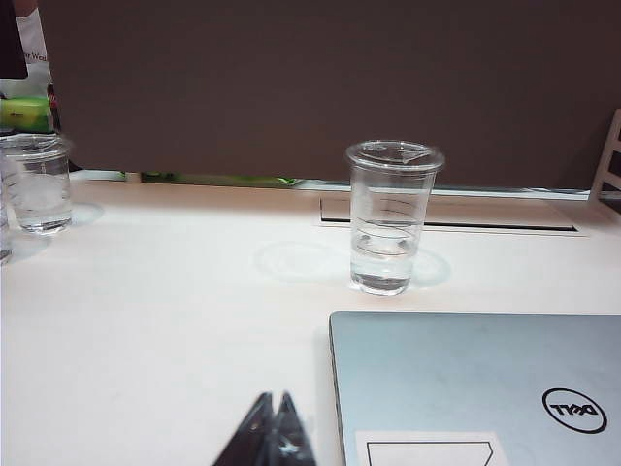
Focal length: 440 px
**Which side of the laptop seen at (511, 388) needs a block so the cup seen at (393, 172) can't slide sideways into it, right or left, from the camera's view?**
left

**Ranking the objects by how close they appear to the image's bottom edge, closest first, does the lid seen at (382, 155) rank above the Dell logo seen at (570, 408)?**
no

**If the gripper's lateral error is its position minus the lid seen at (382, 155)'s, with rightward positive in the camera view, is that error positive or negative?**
negative

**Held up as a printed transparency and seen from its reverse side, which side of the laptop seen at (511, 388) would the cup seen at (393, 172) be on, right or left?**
right

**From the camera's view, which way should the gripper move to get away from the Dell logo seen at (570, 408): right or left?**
left

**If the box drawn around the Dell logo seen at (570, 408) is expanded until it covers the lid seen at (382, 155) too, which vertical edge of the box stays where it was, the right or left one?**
right

